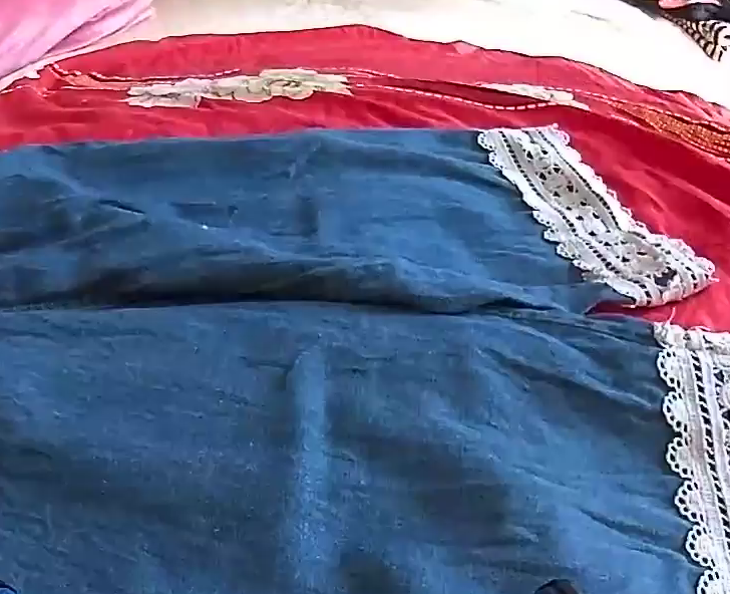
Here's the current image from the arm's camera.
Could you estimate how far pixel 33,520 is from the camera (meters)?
0.168 m
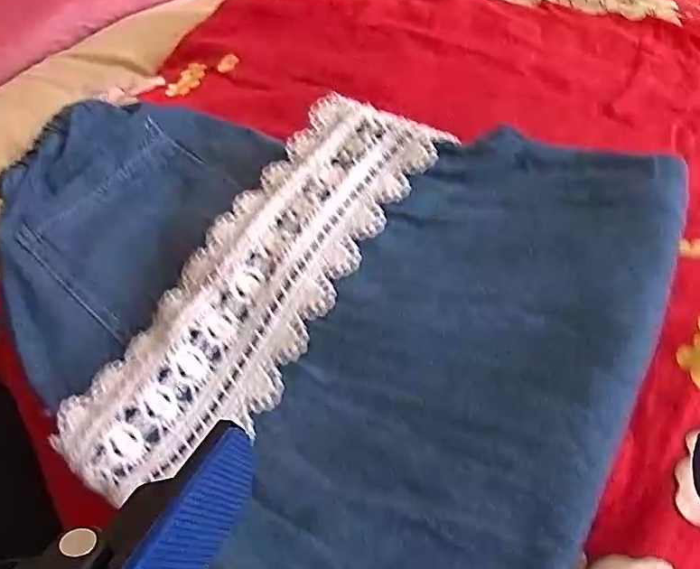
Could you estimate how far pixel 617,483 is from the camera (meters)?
0.161 m
